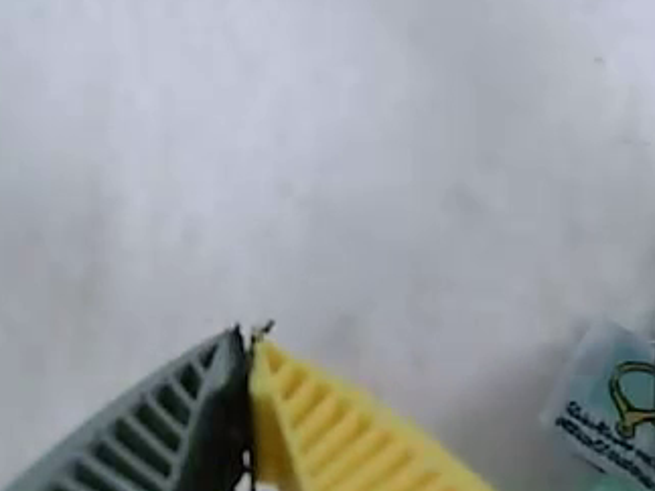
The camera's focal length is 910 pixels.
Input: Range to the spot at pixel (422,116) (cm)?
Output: around 19.7 centimetres
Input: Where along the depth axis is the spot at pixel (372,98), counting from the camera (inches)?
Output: around 7.7 inches
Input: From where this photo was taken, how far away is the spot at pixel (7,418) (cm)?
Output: around 17.4 centimetres
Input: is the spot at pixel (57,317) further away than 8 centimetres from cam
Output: yep
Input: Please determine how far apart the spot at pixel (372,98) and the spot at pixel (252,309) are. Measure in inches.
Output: around 2.1 inches
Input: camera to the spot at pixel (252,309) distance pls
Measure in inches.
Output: around 7.1 inches
